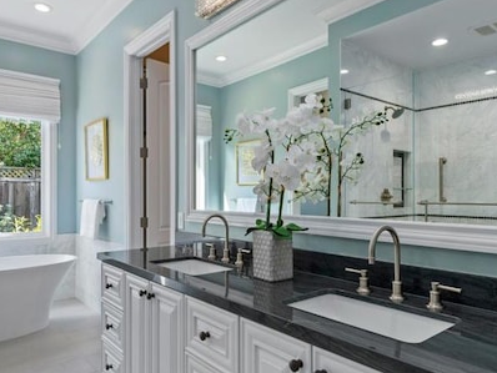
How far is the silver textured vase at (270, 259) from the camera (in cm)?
154.2
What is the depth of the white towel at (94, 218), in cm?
374.4
